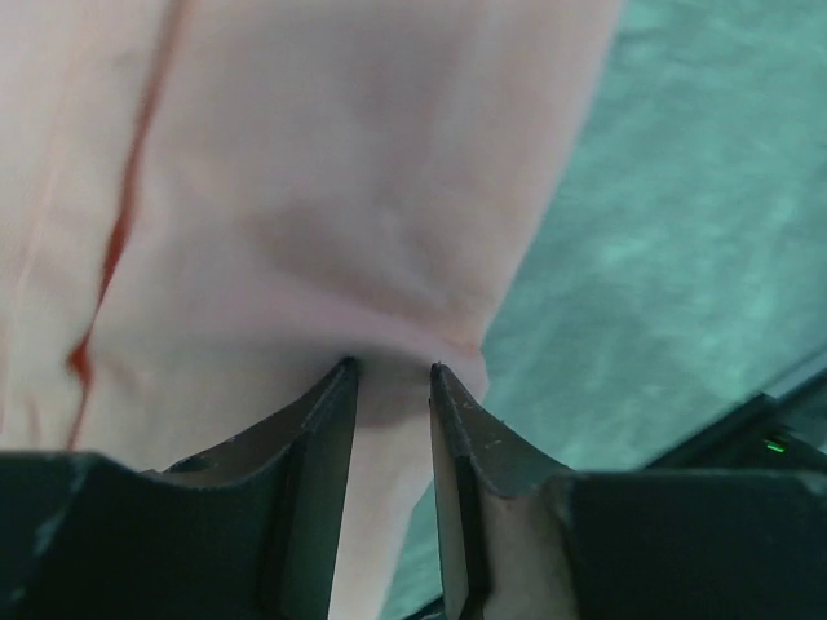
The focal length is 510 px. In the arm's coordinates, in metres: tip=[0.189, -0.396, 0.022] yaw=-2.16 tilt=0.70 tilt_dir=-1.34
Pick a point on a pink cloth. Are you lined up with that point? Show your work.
Pink cloth: pixel (256, 193)
Going straight down, the gripper lands at: (384, 366)
Offset right in the picture ≈ -0.031 m
Offset up in the picture ≈ 0.054 m
Picture right, in the arm's axes = (cos(yaw), sin(yaw)) = (cos(-2.16), sin(-2.16)) = (-0.556, -0.831)
Picture up, in the arm's axes = (-sin(yaw), cos(yaw)) = (0.831, -0.556)
Move = offset right × picture right + offset up × picture up = -0.031 × (-0.556, -0.831) + 0.054 × (0.831, -0.556) = (0.062, -0.004) m
Target = tip + move = (0.189, -0.396) + (0.062, -0.004) = (0.251, -0.400) m
Length of the move = √(0.062² + (-0.004)²) = 0.062 m
Lined up (within 0.02 m)? 0.062 ≥ 0.02, so no
